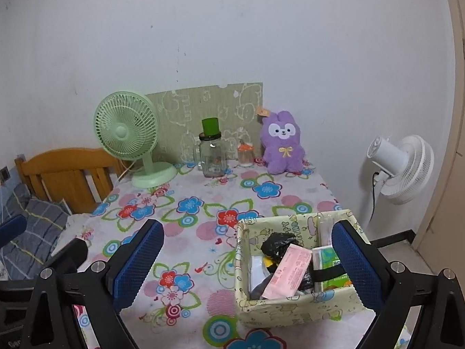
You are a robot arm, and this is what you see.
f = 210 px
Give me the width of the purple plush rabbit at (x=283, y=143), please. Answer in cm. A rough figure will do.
Approx. 13 centimeters
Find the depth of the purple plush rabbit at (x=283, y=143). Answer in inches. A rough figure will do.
Approx. 26 inches
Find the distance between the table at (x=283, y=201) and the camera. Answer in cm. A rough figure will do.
Approx. 54 centimeters
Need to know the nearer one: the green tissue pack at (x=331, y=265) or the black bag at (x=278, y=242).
The green tissue pack
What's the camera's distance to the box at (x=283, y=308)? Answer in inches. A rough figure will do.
Approx. 8 inches
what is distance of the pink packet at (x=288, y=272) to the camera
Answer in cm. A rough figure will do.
Approx. 26 centimeters
